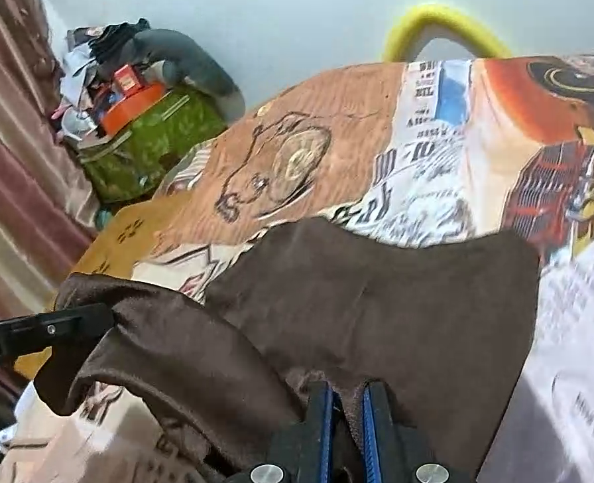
The point at x=212, y=132 or the point at x=408, y=336: which one is farther away from the camera?
Answer:
the point at x=212, y=132
What's the spatial distance between the point at x=149, y=188 and the point at x=488, y=411? Answer in centimetres.
Answer:
169.9 cm
Say the depth of the point at x=149, y=188. Answer in centimetres.
Answer:
167.9 cm
I want to know how far the point at x=546, y=243 is from the camera. Answer in centimetres.
Answer:
24.2 cm
How far is the point at x=415, y=6 from me, looking through this camera? Answer in centimetres.
Answer:
117.1 cm
Distance from the point at x=212, y=132 to the point at x=408, y=336? Answer in centimetres.
Answer:
169.0 cm
How far is the point at x=104, y=326 from where the picture was taken? Answer in centimetres.
Answer:
20.8 cm
how far away is the point at x=546, y=243 from the point at x=104, y=326
Answer in centimetres.
Answer:
28.2 cm
